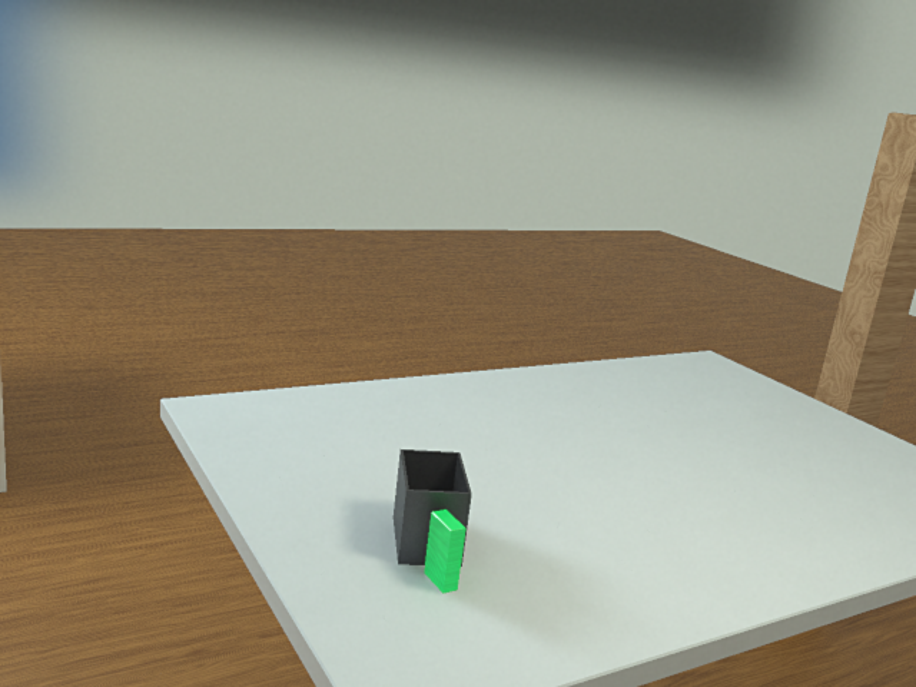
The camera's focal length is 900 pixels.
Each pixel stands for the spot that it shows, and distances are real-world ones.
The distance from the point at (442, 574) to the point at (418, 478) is 15 centimeters.
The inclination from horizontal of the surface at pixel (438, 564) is 90 deg.
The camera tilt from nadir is 72 deg.
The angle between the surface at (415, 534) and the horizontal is 90 deg.
